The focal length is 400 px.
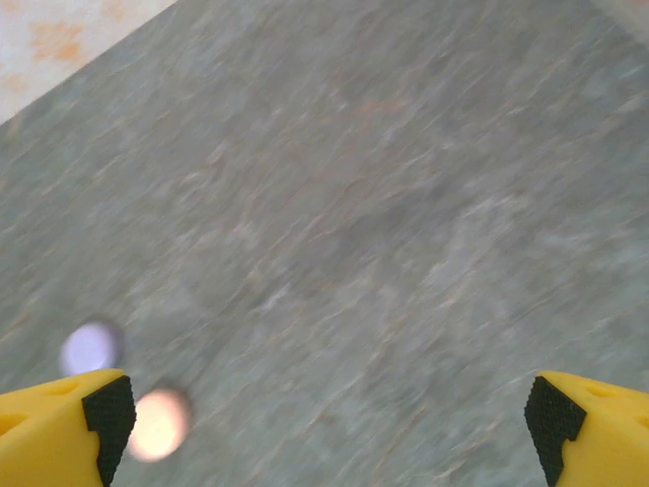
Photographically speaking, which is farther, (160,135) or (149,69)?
(149,69)

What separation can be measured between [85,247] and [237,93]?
0.707 feet

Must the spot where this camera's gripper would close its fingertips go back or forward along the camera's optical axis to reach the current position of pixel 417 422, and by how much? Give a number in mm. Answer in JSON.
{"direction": "forward", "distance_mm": 183}

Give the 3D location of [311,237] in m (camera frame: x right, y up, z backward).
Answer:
(-0.014, 0.002, -0.333)

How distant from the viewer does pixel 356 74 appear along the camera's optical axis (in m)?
0.36

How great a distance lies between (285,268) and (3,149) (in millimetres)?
393

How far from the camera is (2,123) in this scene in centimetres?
47.5

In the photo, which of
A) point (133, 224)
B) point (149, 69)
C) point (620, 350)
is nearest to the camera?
point (620, 350)

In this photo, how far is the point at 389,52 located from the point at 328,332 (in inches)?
10.07

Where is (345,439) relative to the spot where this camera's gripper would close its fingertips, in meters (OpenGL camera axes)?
(0.012, -0.109, -0.192)

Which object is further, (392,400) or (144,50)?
(144,50)

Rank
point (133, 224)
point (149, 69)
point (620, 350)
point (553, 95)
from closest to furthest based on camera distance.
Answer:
point (620, 350) → point (553, 95) → point (133, 224) → point (149, 69)

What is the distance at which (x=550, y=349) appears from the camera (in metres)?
0.27

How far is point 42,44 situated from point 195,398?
16.19 inches

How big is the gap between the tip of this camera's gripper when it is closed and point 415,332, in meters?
0.21

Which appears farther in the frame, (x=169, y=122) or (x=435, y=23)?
(x=169, y=122)

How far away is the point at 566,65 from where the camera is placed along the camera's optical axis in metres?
0.32

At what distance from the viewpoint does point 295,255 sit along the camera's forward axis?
332 millimetres

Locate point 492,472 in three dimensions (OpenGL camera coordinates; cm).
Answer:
(10.7, -15.2, -25.7)

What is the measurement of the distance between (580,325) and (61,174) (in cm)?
50.6

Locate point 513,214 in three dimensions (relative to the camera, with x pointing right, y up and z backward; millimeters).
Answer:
(139, 19, -296)

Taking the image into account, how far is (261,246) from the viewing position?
0.34m

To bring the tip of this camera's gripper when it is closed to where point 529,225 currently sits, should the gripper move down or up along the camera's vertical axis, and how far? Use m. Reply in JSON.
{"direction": "up", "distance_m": 0.046}

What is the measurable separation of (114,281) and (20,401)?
1.089 ft

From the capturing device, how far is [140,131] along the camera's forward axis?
1.359ft

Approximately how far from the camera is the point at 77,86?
459mm

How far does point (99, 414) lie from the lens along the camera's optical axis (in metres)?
0.08
